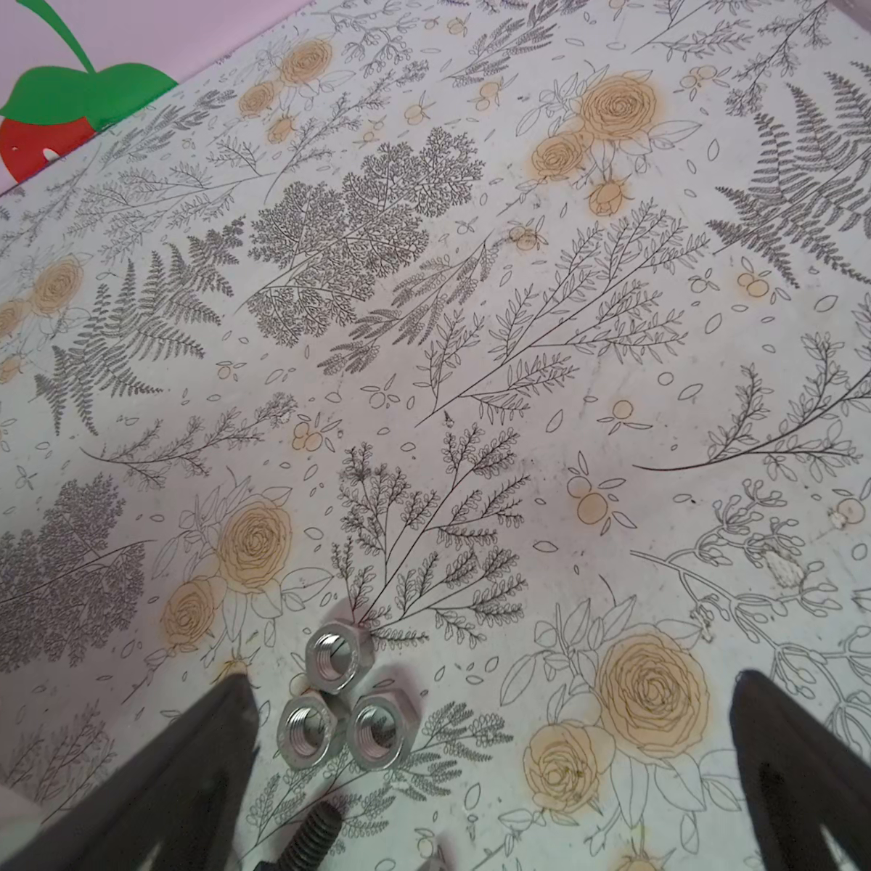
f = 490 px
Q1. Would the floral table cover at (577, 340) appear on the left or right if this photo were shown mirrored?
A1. left

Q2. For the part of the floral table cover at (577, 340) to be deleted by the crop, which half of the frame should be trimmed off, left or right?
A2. right

